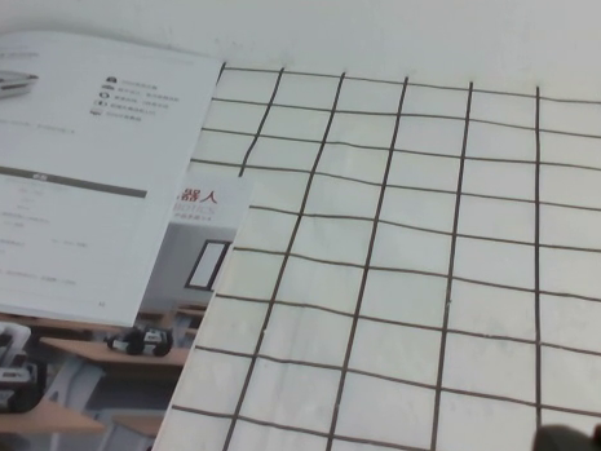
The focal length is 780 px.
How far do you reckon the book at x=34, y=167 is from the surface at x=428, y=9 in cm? approximately 29.5 centimeters
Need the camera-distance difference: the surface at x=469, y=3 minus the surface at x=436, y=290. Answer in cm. approximately 12.2 centimeters
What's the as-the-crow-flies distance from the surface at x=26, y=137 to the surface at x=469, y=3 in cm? approximately 31.9 centimeters
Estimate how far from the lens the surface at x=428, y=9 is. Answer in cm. approximately 57.4 centimeters
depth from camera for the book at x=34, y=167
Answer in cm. approximately 50.8 centimeters
